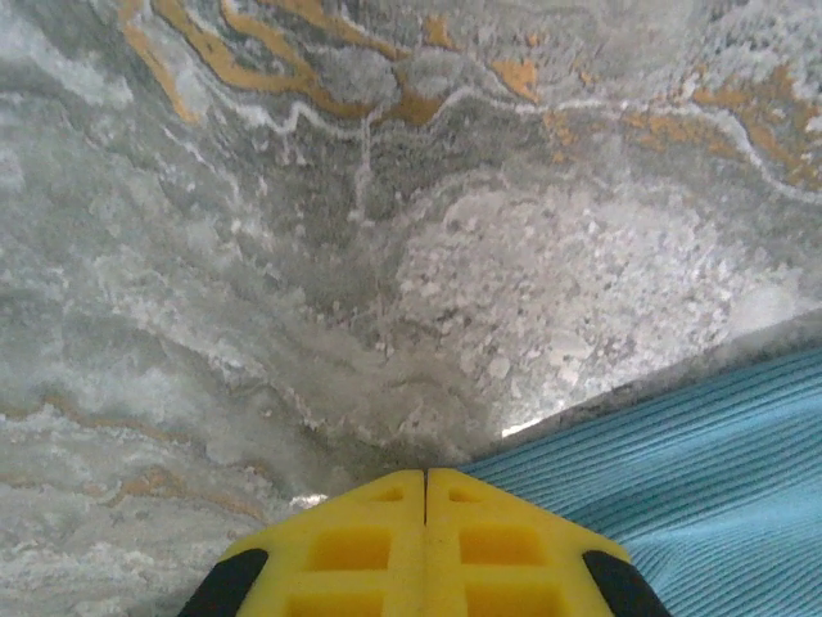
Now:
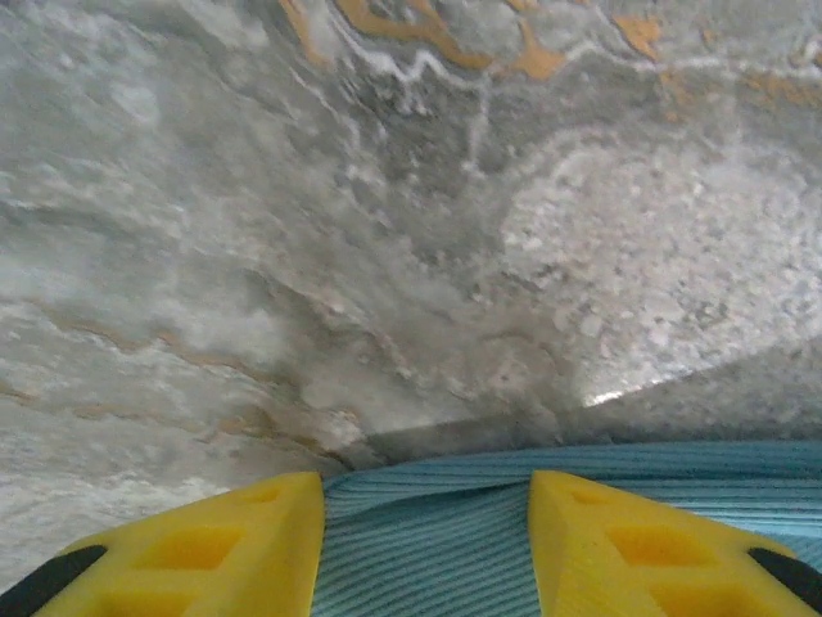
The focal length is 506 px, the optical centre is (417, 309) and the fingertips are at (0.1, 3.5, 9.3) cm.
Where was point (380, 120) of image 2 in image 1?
[260, 172]
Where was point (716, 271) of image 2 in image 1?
[619, 307]
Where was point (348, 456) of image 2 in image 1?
[262, 511]
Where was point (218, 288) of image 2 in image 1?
[107, 349]
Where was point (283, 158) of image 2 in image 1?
[162, 215]
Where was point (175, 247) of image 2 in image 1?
[56, 309]
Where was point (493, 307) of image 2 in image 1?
[396, 354]
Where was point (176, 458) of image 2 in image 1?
[79, 524]
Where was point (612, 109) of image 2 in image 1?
[497, 153]
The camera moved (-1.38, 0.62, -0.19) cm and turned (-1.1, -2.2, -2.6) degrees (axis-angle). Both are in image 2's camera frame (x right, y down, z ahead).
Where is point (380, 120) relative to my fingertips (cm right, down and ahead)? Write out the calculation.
In image 1: (260, 172)
Lens distortion: small
Without the rotation = (260, 172) rotated by (1.1, 2.2, 2.6) degrees = (287, 157)
Shift in x = 287 - 380 = -93 px
Pixels from centre = 287 - 417 = -130 px
Depth = (focal length * move right - pixels from centre * move ahead) / shift = (506 * (-1.38) - (-130) * (-0.19)) / (-93) = (-698.28 - 24.7) / (-93) = -722.98 / (-93) = 7.8 cm
Right of the camera = (x - centre x) * depth / focal length = (380 - 417) * 7.8 / 506 = -0.6 cm
Down from the camera = (y - centre y) * depth / focal length = (120 - 309) * 7.8 / 506 = -2.9 cm
Offset = (right, down, depth) - fingertips = (-0.6, -2.9, 7.8) - (0.1, 3.5, 9.3) = (-0.7, -6.4, -1.5) cm
Between the fingers? no
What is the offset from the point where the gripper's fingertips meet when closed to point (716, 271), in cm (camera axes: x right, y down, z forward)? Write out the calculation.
In image 1: (619, 307)
Lens distortion: small
Without the rotation = (619, 307) rotated by (1.1, 2.2, 2.6) degrees = (642, 307)
Shift in x = 642 - 716 = -74 px
Pixels from centre = 642 - 417 = 225 px
Depth = (focal length * move right - pixels from centre * move ahead) / shift = (506 * (-1.38) - 225 * (-0.19)) / (-74) = (-698.28 - (-42.75)) / (-74) = -655.53 / (-74) = 8.9 cm
Right of the camera = (x - centre x) * depth / focal length = (716 - 417) * 8.9 / 506 = 5.3 cm
Down from the camera = (y - centre y) * depth / focal length = (271 - 309) * 8.9 / 506 = -0.7 cm
Offset = (right, down, depth) - fingertips = (5.3, -0.7, 8.9) - (0.1, 3.5, 9.3) = (5.2, -4.2, -0.4) cm
Between the fingers? no
